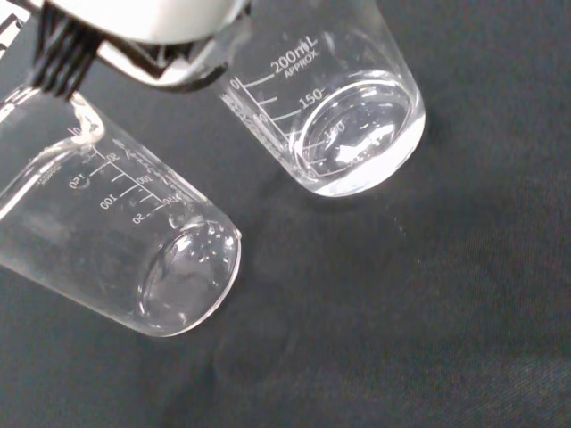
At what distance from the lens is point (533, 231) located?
0.576ft

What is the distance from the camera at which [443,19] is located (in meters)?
0.254

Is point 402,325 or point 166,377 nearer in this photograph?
point 402,325

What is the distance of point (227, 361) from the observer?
21.1cm

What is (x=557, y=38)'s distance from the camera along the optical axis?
21.4 cm

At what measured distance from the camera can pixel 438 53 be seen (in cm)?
24.3

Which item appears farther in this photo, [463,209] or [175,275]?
[175,275]

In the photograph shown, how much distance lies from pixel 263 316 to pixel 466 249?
81 mm

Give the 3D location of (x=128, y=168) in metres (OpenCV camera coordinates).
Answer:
(-0.055, -0.016, 0.190)

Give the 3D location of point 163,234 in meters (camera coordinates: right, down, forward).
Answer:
(-0.048, 0.008, 0.210)

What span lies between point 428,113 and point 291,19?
87 millimetres

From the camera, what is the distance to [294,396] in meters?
0.188

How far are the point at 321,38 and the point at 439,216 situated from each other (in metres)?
0.075

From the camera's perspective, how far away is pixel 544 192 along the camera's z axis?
0.181m

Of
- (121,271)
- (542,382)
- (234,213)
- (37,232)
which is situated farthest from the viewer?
(234,213)

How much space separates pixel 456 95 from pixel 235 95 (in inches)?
3.73

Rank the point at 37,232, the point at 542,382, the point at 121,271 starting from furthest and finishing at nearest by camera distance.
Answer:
1. the point at 121,271
2. the point at 37,232
3. the point at 542,382

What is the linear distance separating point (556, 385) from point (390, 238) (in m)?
0.074

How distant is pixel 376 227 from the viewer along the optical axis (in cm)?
20.9

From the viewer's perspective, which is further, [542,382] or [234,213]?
[234,213]

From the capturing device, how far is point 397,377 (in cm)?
17.2

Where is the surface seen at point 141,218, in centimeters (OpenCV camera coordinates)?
(-5.4, 0.1, 20.1)

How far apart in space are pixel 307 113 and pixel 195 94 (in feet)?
0.539
